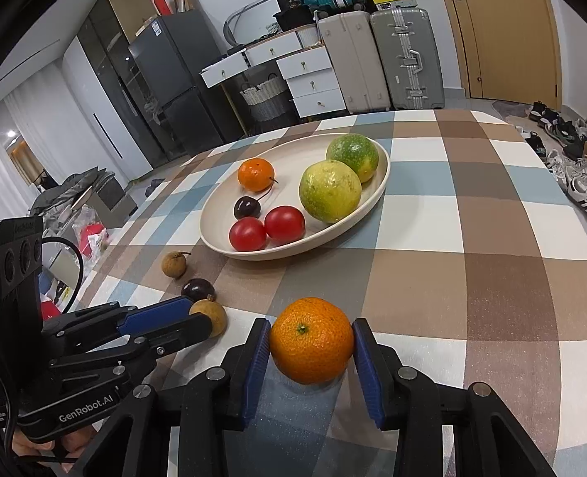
Work out whether the spot at (302, 192) or the spot at (343, 421) is the more distant one.
the spot at (302, 192)

Now find how far the spot at (378, 456) is from the spot at (266, 110).
about 2195 mm

If I'm looking through this camera, how far away is the spot at (264, 74)?
about 1810 mm

Need the farther of the spot at (378, 456) and the spot at (434, 254) from the camera.
the spot at (434, 254)

Give the depth of the spot at (266, 110) relative to the camera.
about 1920 mm

From where this photo was taken, how far away is the spot at (515, 348)?
about 95 mm

Straight-line distance, the spot at (302, 192) to the spot at (434, 254)?
about 115 mm

How far is the spot at (515, 348) located from the spot at (343, 421)?
about 110 mm

